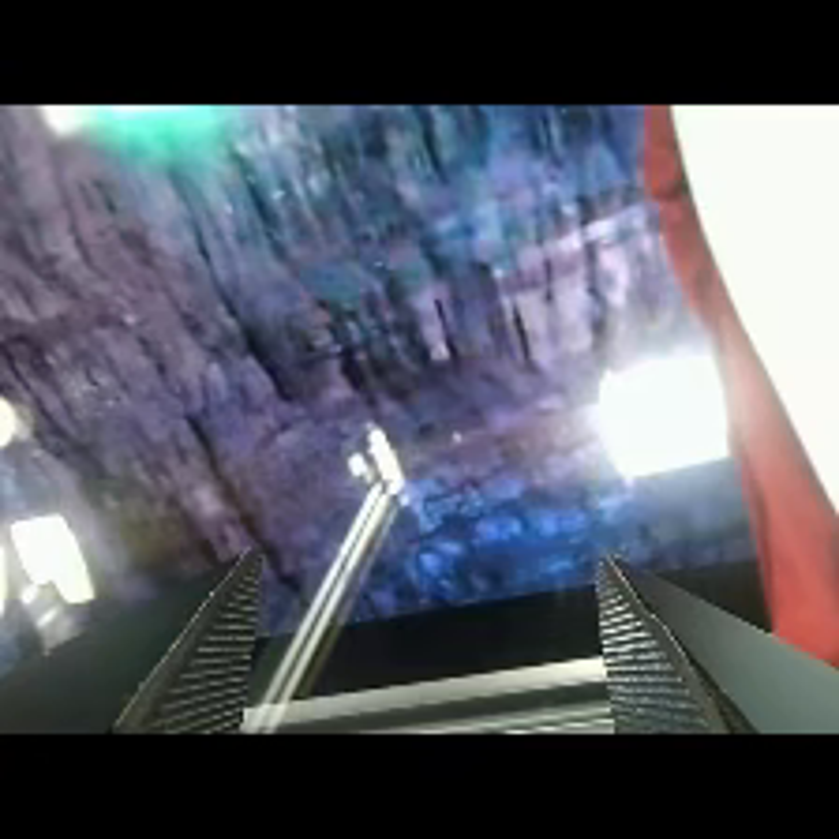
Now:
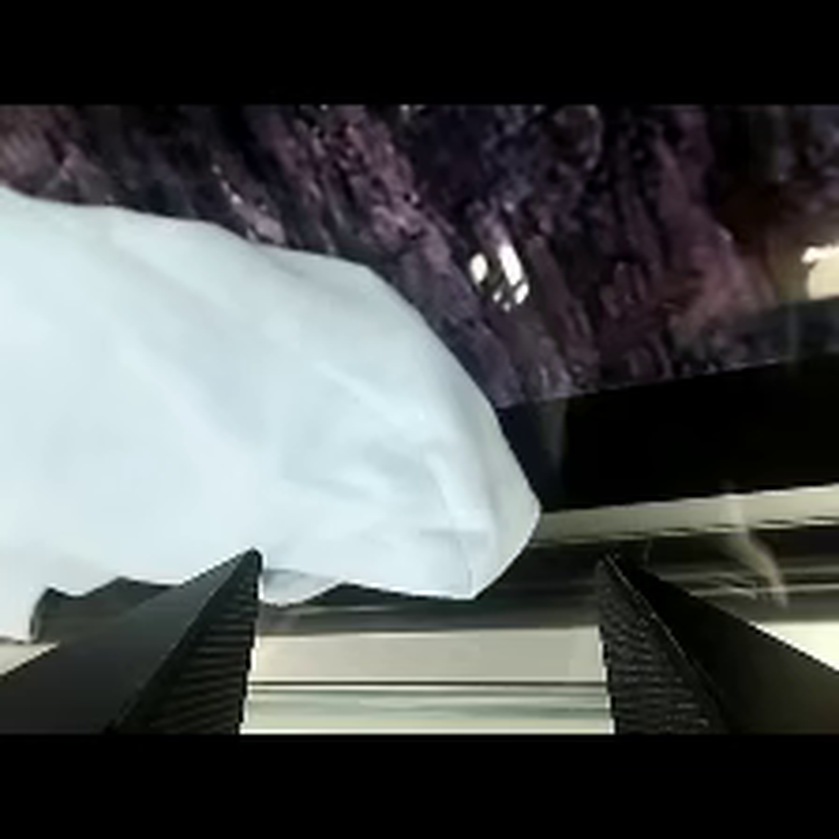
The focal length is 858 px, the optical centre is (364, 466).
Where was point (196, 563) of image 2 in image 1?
[256, 715]
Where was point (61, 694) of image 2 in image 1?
on the gripper
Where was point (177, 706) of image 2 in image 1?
on the gripper
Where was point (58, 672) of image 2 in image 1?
on the gripper
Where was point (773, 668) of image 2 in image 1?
on the gripper
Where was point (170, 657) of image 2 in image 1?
on the gripper
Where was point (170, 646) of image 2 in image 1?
on the gripper
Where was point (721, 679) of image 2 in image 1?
on the gripper
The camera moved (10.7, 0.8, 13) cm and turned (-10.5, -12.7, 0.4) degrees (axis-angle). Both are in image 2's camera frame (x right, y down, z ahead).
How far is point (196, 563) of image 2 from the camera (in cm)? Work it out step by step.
In image 1: (256, 715)
Lens distortion: small
With the camera's turn undone = (256, 715) rotated by (10.5, 12.7, -0.4) degrees = (449, 550)
Shift in x = 449 - 196 = 253 px
Pixels from centre = 449 - 364 = 85 px
Depth = (focal length * move right - pixels from centre * move ahead) / shift = (858 * 10.7 - 85 * 13) / 253 = (9180.6 - 1105) / 253 = 8075.6 / 253 = 31.9 cm
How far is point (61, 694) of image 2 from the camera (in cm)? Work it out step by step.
In image 1: it moves with the camera, so can't triangulate
Depth by eye ~ 11.1 cm
